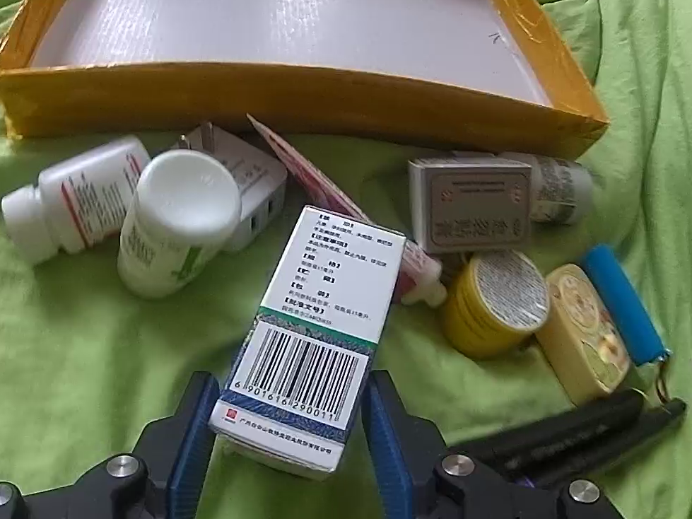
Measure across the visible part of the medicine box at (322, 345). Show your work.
Real span ≈ 3.3 cm
Edge pixels: (253, 321), (372, 363)
Apparent span = sqrt((372 - 253)^2 + (363 - 321)^2) = 126 px
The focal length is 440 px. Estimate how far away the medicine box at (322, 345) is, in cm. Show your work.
Depth = focal length * real span / apparent span = 440 * 3.3 / 126 = 11.5 cm
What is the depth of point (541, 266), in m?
0.189
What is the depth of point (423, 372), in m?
0.149
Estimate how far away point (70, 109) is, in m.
0.164
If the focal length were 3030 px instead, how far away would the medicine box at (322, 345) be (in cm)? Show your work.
Depth = focal length * real span / apparent span = 3030 * 3.3 / 126 = 79.4 cm
